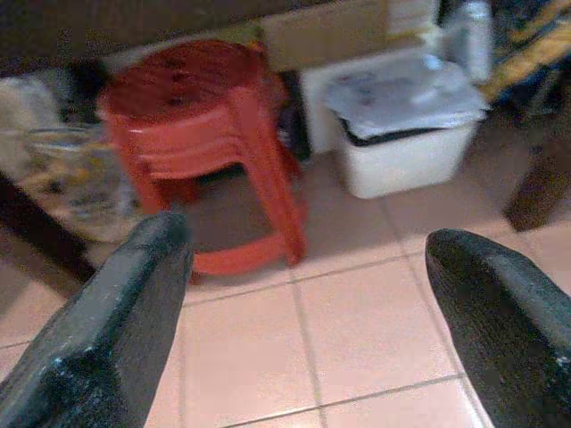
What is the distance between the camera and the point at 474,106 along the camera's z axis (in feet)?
2.657

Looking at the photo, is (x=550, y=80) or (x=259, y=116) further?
(x=550, y=80)

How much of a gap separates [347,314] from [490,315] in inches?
31.19

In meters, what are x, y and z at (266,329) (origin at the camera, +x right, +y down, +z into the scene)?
(-0.053, 0.270, 0.837)

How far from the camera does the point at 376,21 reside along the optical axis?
34.99 inches

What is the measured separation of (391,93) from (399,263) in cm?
40.8

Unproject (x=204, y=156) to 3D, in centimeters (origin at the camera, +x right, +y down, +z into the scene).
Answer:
(-14.4, -9.6, 62.0)

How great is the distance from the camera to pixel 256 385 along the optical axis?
76.9 cm

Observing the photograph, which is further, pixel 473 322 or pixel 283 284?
pixel 283 284

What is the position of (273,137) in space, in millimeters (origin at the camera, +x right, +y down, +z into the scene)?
(-30, -141, 684)

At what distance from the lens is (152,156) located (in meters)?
0.616

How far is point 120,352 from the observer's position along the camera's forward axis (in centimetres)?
6.0

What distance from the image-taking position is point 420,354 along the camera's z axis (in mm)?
756

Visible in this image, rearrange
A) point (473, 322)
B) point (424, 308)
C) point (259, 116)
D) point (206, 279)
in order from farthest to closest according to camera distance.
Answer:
point (206, 279) > point (424, 308) > point (259, 116) > point (473, 322)

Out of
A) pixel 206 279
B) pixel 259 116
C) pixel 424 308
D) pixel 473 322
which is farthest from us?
pixel 206 279

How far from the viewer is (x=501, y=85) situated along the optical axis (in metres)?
0.913

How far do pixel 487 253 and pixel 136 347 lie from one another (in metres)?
0.073

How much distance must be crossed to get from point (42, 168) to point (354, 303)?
914 mm

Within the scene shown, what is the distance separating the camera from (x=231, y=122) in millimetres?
608

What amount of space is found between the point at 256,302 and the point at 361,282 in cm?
25.8

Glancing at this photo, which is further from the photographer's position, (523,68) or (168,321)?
(523,68)

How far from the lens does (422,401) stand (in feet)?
2.310

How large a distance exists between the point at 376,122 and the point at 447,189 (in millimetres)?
331
